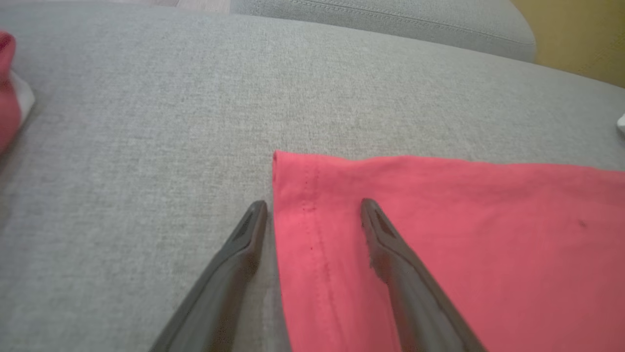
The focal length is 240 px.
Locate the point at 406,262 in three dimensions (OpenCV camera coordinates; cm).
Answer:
(2.9, 2.4, 7.4)

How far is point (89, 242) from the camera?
0.086 meters

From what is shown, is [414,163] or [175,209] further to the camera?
[414,163]

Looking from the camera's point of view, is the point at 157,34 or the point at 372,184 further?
the point at 157,34

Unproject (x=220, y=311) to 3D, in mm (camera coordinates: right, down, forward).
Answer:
(-24, 33, 62)

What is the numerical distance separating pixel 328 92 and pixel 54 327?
0.162 meters

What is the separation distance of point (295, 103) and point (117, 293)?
12.0 cm

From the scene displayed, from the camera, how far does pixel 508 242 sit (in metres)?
0.110

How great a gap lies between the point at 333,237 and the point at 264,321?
4.0cm

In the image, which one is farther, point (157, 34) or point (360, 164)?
point (157, 34)

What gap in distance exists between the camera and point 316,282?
87 mm

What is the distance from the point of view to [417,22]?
0.350m

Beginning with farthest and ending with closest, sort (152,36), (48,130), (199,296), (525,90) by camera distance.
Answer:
(525,90) > (152,36) > (48,130) > (199,296)

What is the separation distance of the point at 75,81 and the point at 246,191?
121 mm

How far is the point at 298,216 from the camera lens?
10.1cm

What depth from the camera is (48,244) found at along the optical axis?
0.274 ft

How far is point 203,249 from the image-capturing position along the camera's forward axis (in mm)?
91

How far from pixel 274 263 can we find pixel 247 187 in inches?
1.42

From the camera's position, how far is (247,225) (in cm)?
9.0

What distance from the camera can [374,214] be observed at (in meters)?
0.095

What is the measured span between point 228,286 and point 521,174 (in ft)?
0.523

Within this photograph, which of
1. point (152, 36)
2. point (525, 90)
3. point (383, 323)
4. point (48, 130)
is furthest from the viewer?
point (525, 90)

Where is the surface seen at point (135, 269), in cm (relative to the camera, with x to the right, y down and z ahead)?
(-6.4, 3.0, 8.4)
